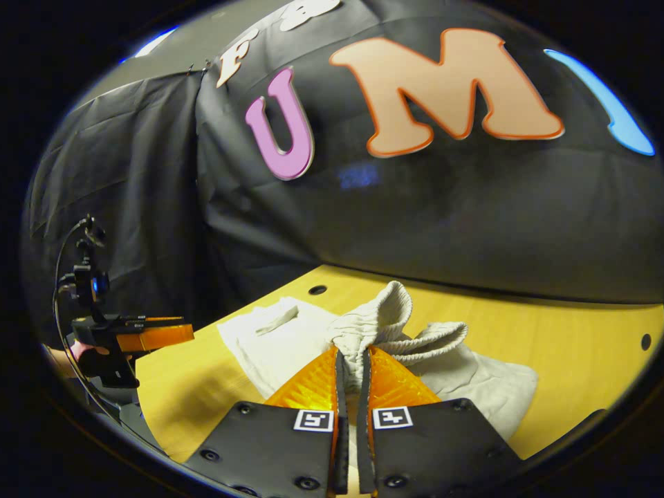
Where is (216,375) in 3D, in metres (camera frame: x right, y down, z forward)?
(-0.259, 0.302, 0.361)

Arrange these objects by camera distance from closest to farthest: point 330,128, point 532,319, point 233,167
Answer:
1. point 532,319
2. point 330,128
3. point 233,167

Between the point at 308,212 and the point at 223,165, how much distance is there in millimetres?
488

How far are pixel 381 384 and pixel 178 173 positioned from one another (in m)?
1.094

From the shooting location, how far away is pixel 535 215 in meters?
0.258

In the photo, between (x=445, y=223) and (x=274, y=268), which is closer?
(x=445, y=223)

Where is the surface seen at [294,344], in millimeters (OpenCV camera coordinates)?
(-78, 215, 410)

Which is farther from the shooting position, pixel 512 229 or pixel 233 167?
pixel 233 167

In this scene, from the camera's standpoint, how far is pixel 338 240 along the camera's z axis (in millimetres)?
607

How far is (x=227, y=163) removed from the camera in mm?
748

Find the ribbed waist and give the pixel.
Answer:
(385,321)

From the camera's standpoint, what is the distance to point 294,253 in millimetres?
746

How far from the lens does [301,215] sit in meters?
0.638

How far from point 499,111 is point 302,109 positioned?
0.417m

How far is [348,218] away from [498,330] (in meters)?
0.434

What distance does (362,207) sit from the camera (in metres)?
0.502

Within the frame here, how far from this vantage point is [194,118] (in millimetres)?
744

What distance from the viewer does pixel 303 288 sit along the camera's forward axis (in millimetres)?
666
